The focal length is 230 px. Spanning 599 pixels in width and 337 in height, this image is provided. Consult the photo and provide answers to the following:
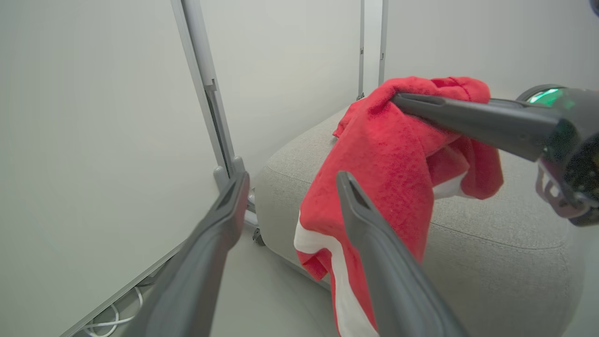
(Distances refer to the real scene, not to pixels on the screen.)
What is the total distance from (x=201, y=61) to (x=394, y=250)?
2.323ft

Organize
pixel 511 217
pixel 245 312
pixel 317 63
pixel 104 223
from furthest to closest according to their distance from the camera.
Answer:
1. pixel 317 63
2. pixel 245 312
3. pixel 104 223
4. pixel 511 217

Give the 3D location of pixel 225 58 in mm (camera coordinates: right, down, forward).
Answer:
(-224, -306, 681)

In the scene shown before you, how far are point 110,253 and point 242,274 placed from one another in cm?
33.5

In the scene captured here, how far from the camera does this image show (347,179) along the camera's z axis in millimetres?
101

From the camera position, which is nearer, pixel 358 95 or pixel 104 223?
pixel 104 223

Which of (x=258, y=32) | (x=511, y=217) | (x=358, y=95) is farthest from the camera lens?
(x=358, y=95)

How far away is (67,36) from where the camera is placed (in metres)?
0.398

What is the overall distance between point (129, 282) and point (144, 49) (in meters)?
0.583

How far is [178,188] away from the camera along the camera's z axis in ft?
2.122

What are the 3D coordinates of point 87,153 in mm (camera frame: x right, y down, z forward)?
(-445, -14, 461)

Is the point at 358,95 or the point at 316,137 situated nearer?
the point at 316,137

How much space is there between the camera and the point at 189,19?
1.907 feet

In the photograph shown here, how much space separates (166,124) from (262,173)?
0.289 m

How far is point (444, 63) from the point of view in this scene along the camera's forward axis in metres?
1.167

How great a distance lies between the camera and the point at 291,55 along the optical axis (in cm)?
91.3

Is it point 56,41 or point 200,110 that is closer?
point 56,41

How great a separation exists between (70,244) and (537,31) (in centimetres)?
164.8

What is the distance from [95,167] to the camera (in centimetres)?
47.7

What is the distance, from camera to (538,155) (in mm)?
105

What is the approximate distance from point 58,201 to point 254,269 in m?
0.488

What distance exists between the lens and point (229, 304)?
0.589m

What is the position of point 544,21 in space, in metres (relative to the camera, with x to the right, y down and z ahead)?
(0.955, -0.544, 0.840)
